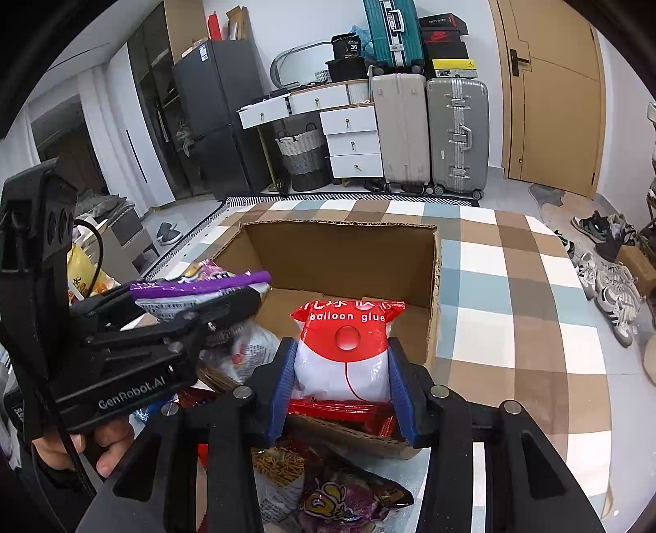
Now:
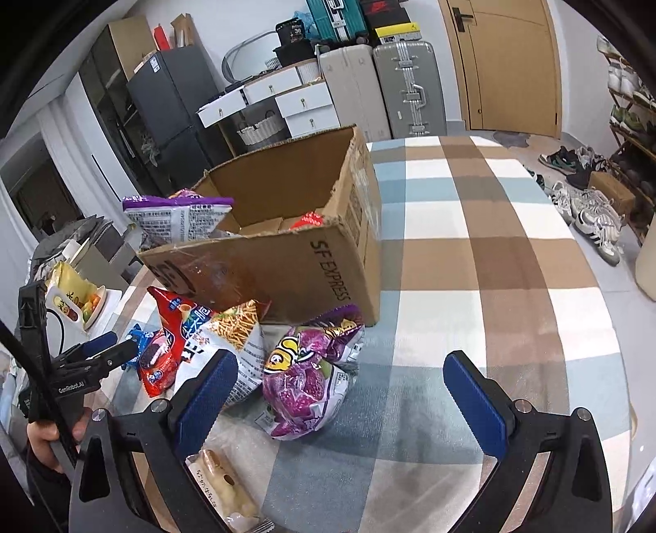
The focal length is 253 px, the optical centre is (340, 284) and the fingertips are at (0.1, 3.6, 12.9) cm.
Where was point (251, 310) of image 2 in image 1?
[299, 465]
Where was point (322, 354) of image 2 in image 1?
[369, 518]
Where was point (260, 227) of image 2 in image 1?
[295, 300]
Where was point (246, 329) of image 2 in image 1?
[290, 476]
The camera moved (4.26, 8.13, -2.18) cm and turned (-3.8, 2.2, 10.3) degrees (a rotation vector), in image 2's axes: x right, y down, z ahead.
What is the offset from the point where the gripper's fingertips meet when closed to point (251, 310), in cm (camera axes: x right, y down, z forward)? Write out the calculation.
Match in image 1: (299, 465)
Lens distortion: too large to triangulate
Estimated depth ≈ 14.2 cm
Right of the camera ≈ -5.2 cm
Down from the camera ≈ 1.6 cm
Offset = (right, down, depth) - fingertips = (-5.2, 1.6, 14.2) - (0.1, 3.6, 12.9) = (-5.3, -2.0, 1.3) cm
Is that point where the fingertips would close? no
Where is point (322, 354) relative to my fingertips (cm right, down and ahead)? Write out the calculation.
Match in image 1: (369, 518)
Lens distortion: too large to triangulate
Estimated depth ≈ 12.3 cm
Right of the camera = (x - centre x) × depth / focal length = (322 - 340) × 12.3 / 253 = -0.9 cm
Down from the camera = (y - centre y) × depth / focal length = (354 - 284) × 12.3 / 253 = 3.4 cm
Offset = (right, down, depth) - fingertips = (-0.9, 3.4, 12.3) - (0.1, 3.6, 12.9) = (-1.0, -0.2, -0.6) cm
Is that point where the fingertips would close? yes
